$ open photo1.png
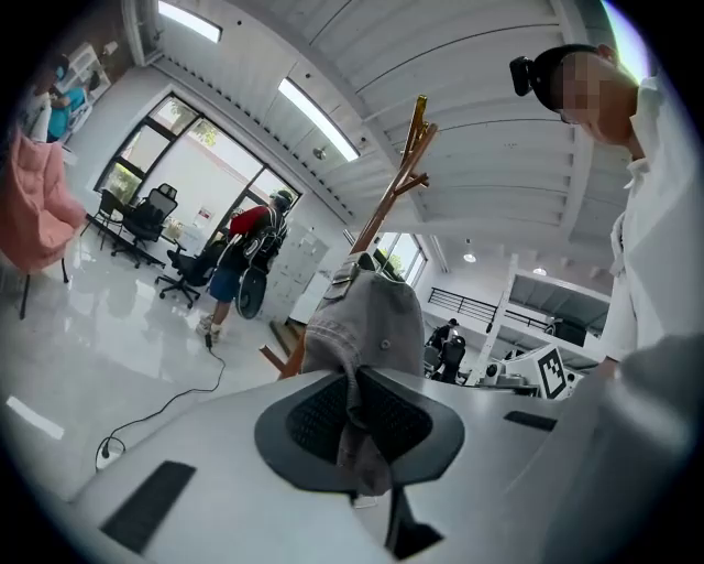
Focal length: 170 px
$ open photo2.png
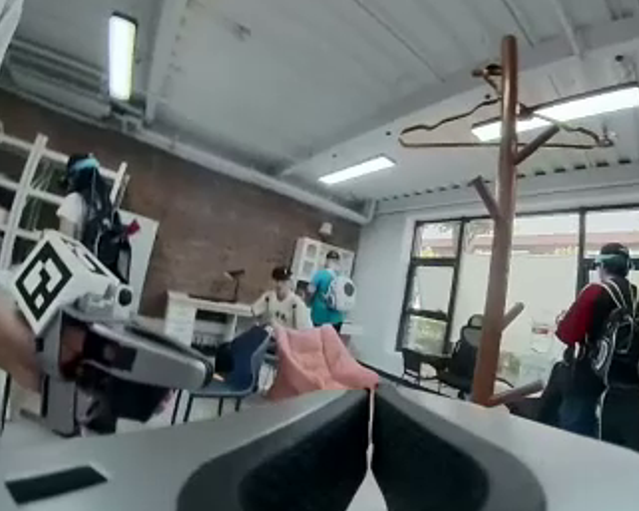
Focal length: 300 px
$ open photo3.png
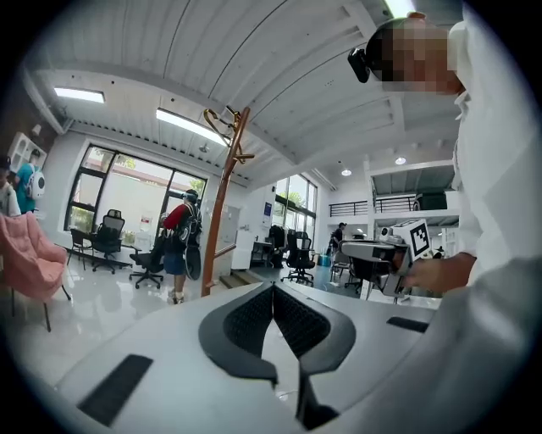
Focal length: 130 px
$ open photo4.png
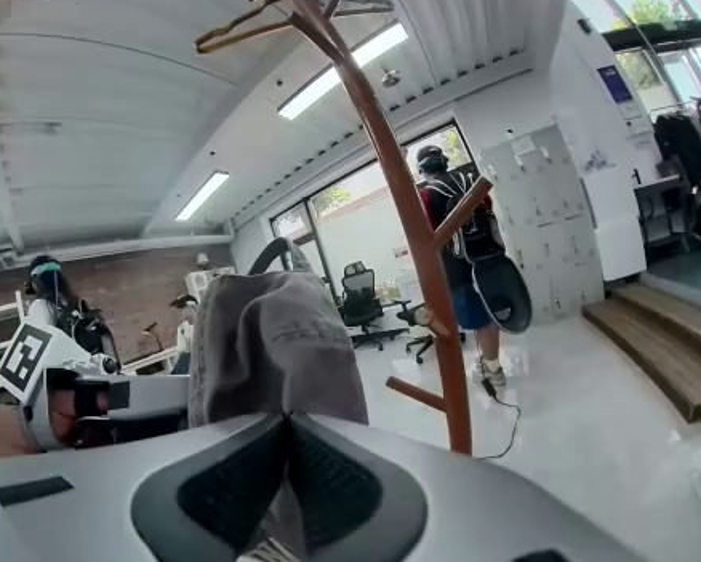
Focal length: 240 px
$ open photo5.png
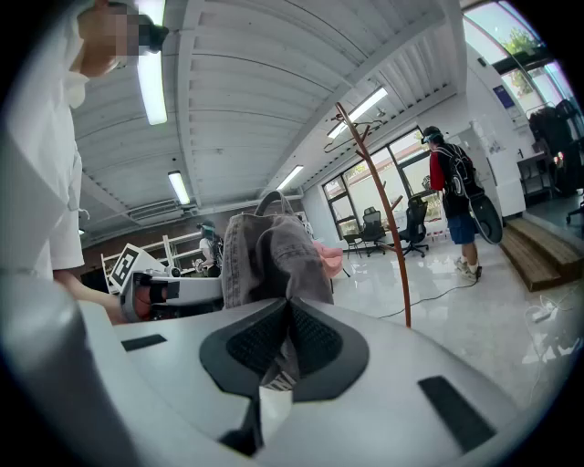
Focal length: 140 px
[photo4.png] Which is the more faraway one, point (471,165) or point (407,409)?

point (471,165)

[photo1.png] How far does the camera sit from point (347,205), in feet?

approx. 11.8 ft

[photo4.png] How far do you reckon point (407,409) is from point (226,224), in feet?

approx. 15.5 ft

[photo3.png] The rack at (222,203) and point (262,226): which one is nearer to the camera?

the rack at (222,203)

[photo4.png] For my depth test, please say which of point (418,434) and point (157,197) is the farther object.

point (157,197)

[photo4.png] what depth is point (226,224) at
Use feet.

approx. 15.2 ft

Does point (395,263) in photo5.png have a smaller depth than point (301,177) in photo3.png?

yep

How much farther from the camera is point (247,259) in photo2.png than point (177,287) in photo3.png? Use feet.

10.6 ft

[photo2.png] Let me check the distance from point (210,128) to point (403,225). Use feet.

approx. 10.9 ft

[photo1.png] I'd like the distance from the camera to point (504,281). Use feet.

approx. 17.4 ft

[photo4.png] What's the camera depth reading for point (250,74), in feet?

approx. 5.3 ft

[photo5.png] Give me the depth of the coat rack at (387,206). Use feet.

approx. 2.0 ft

